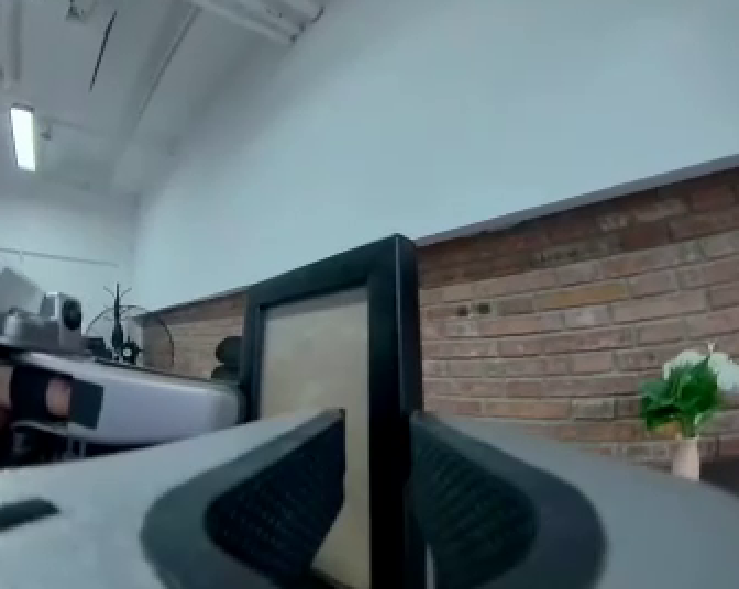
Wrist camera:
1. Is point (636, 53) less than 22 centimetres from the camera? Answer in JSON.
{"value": false}
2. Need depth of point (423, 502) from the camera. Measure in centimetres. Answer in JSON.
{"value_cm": 10.0}
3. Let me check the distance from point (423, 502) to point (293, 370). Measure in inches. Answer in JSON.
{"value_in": 2.8}
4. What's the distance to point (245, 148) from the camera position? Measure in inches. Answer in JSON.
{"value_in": 71.6}
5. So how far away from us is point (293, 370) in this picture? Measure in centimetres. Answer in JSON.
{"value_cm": 13.9}
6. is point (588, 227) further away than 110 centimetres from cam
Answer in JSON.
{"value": false}
